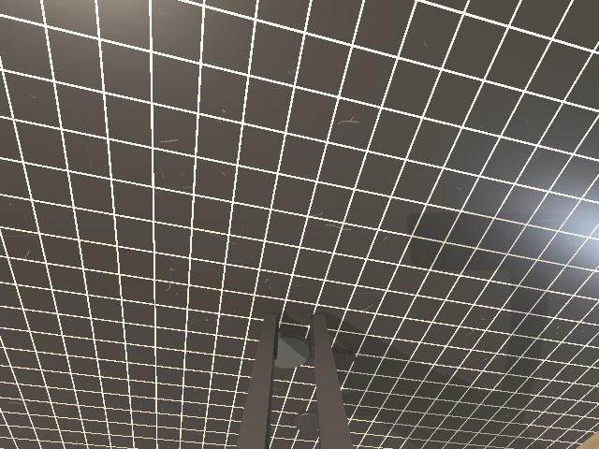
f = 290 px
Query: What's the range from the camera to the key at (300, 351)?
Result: Around 16.2 centimetres
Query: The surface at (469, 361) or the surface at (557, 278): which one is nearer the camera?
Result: The surface at (557, 278)
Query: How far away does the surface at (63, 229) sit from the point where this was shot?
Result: Around 12.7 centimetres
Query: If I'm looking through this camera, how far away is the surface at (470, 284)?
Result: Around 14.7 centimetres
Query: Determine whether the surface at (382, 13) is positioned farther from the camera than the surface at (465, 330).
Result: No
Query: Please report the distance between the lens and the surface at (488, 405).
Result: Around 19.7 centimetres
